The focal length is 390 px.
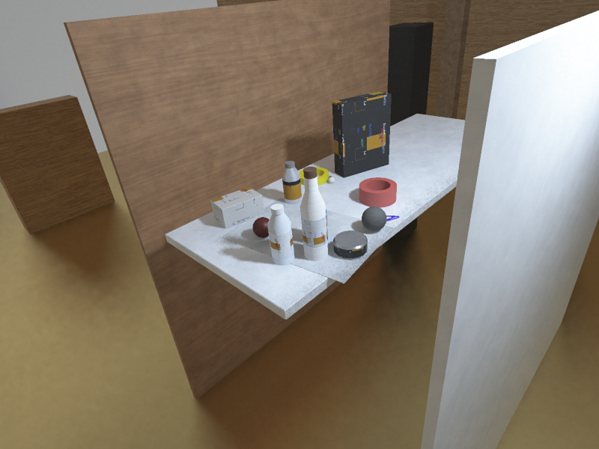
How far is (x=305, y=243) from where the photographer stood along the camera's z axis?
0.944 metres

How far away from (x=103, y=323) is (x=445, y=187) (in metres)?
1.956

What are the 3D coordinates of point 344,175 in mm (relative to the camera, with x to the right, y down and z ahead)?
(157, -173, 1366)

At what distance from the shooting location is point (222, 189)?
57.86 inches

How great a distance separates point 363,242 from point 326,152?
0.981 meters

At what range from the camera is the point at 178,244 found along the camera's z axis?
1.091 meters

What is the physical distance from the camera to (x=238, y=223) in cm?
114.9

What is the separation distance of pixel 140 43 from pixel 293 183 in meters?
0.591

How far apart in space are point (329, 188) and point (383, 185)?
18.7 cm

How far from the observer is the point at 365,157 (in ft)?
4.516

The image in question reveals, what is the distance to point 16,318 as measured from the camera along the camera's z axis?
228.9 cm

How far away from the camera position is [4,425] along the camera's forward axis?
1.687 meters

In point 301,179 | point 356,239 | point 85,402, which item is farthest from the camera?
point 85,402

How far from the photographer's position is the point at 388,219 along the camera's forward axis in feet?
3.603

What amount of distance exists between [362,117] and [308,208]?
0.553 metres

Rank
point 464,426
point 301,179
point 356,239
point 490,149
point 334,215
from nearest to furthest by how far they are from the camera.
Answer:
point 490,149
point 464,426
point 356,239
point 334,215
point 301,179

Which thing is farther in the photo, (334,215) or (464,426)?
(334,215)

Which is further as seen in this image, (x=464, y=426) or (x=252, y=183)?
(x=252, y=183)

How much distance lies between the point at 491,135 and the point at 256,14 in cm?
120.2

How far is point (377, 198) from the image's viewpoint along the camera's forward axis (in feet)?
3.773

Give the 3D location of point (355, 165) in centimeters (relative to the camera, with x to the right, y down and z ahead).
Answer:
(19.7, -21.0, 136.9)

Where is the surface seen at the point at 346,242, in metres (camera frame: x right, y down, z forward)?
(0.115, 0.043, 0.955)

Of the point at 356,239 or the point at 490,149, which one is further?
the point at 356,239
